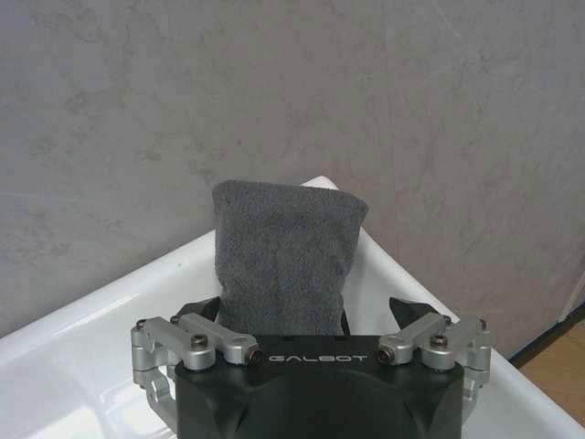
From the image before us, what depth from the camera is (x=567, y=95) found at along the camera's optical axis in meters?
0.40

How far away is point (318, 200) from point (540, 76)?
306 millimetres

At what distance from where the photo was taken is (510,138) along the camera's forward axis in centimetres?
39.0

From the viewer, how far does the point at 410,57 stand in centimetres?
27.2

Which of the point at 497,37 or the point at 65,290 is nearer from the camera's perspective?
the point at 65,290

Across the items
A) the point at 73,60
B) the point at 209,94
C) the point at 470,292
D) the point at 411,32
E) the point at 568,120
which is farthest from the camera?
the point at 470,292

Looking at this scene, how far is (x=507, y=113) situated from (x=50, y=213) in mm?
412

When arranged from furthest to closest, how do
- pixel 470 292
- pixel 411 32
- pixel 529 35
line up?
pixel 470 292
pixel 529 35
pixel 411 32

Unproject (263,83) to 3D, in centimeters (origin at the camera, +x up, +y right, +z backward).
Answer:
(8.9, -1.6, -22.9)

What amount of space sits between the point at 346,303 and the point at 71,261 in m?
0.18

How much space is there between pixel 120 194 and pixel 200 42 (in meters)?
0.10

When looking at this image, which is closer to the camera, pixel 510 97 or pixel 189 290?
pixel 189 290

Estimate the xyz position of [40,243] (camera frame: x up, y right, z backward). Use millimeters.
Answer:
(-13, -150, -215)

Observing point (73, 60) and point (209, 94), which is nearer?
point (73, 60)

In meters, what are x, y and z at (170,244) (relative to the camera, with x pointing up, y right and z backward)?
(-0.017, -0.086, -0.259)

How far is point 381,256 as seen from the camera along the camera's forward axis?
242 mm

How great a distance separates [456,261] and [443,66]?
0.910 feet

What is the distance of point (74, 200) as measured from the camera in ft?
0.69

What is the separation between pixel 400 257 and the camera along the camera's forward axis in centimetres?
40.8

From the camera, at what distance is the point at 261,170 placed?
0.863 feet

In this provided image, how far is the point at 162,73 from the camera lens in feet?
0.65

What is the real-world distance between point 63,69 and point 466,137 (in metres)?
0.34

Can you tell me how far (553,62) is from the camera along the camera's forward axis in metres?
0.36
